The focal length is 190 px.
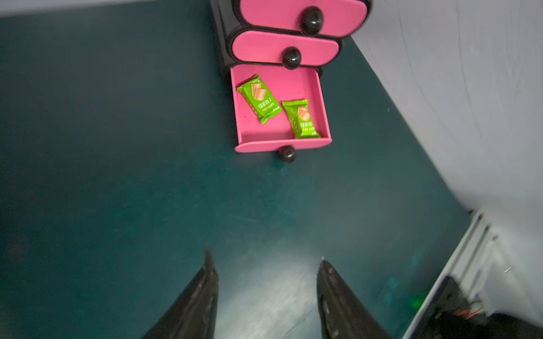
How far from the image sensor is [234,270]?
0.880 ft

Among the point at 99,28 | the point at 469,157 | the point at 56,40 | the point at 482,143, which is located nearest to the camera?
the point at 56,40

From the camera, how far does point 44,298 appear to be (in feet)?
0.670

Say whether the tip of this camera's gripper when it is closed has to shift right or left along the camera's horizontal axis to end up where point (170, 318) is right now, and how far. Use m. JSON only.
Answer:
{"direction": "left", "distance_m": 0.033}

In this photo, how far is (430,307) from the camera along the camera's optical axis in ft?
1.165

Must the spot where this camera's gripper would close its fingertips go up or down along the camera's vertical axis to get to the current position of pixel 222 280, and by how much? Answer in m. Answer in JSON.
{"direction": "down", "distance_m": 0.099}

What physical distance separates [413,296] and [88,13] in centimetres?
72.0

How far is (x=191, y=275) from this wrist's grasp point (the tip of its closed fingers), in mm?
204

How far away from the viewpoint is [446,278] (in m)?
0.387

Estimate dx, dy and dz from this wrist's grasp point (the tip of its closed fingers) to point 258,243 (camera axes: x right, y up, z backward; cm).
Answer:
(-1.6, -6.3, -19.4)

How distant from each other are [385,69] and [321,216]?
1.386ft

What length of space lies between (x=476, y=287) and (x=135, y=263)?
651mm

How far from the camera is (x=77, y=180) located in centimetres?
23.9

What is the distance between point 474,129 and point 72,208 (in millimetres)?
738

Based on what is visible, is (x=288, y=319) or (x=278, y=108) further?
(x=278, y=108)

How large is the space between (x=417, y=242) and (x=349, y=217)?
0.171 metres

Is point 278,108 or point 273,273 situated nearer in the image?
point 273,273

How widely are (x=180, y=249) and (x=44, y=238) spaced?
146mm

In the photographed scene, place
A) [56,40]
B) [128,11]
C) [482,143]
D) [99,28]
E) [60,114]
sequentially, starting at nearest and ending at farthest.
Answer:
[60,114] → [56,40] → [99,28] → [128,11] → [482,143]

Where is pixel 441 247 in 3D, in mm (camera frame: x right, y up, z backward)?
(374, -169, -411)

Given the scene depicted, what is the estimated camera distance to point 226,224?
28.2cm

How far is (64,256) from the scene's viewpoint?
0.217 m

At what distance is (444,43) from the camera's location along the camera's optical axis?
407 mm

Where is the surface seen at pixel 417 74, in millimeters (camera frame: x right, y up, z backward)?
(365, 205, -465)

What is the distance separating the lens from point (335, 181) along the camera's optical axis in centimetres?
36.8

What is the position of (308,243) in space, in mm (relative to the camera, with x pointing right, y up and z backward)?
(66, -123, -316)
